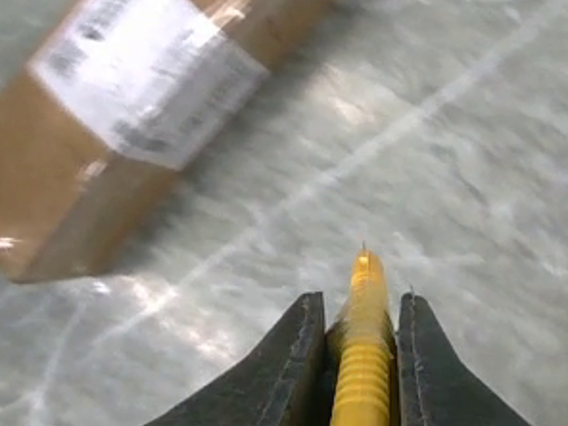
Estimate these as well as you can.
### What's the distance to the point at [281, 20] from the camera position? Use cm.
The z-distance from the camera to the point at [281, 20] is 38.9 centimeters.

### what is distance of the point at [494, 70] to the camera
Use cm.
From where the picture was taken, the point at [494, 70] is about 40.2 centimeters away.

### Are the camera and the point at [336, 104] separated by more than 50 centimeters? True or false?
false

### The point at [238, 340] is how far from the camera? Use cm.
The camera is separated from the point at [238, 340] by 43.0 centimeters.

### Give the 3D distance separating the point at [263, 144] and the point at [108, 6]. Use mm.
Measured in 3D, the distance from the point at [263, 144] to the point at [108, 6] is 111 millimeters.

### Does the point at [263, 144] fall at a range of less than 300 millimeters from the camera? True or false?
false

